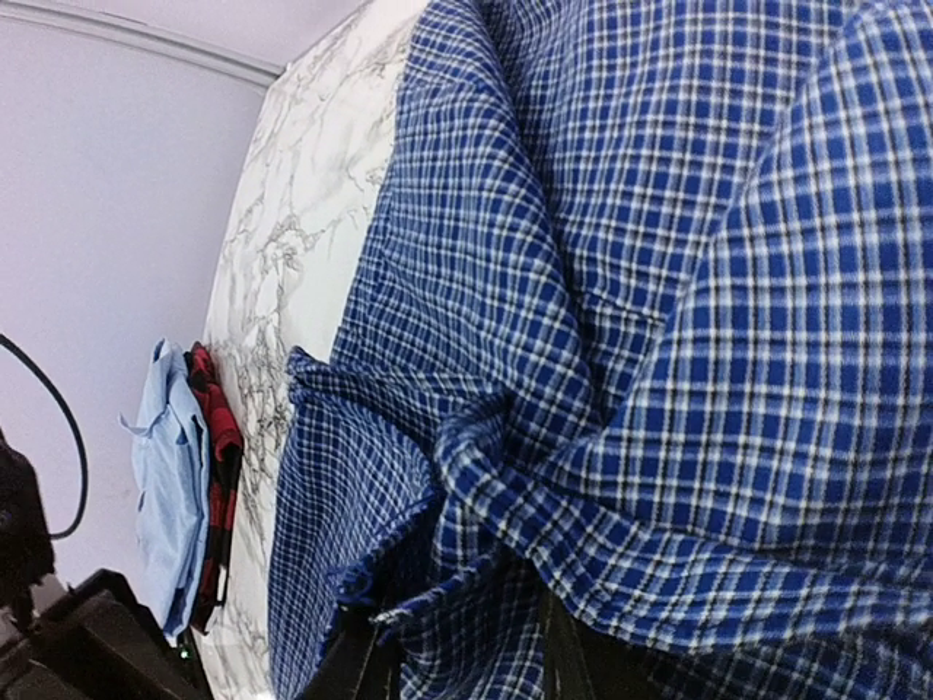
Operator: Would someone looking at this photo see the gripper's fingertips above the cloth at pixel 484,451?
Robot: no
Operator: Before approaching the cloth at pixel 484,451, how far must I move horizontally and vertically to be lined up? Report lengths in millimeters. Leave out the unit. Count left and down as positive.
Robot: (-5, -28)
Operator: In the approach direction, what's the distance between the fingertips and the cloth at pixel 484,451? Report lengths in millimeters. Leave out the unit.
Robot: 15
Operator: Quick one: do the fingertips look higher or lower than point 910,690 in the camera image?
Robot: higher
